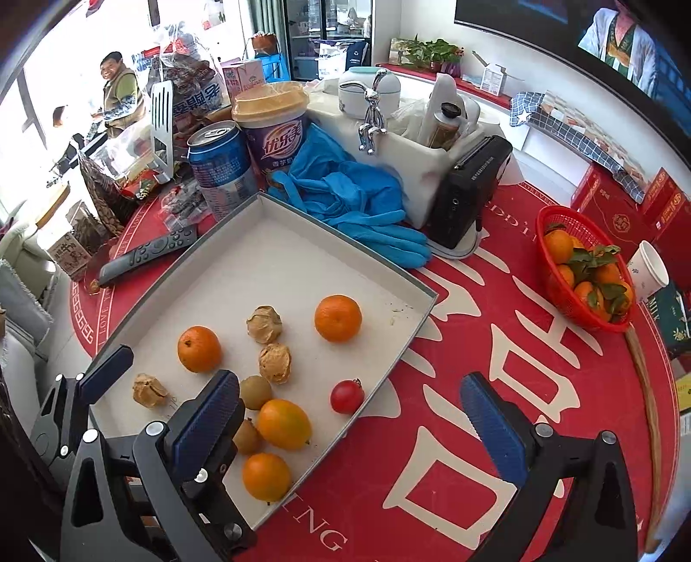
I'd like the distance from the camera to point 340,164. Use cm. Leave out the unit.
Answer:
25.4
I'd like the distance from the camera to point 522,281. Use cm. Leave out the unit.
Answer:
24.3
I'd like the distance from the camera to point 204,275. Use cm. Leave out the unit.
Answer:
24.4
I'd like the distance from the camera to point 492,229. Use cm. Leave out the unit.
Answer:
28.1
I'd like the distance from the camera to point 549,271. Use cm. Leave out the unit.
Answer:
20.3
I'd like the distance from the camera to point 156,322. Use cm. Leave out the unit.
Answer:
21.7
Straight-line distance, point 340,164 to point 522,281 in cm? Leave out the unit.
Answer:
23.0
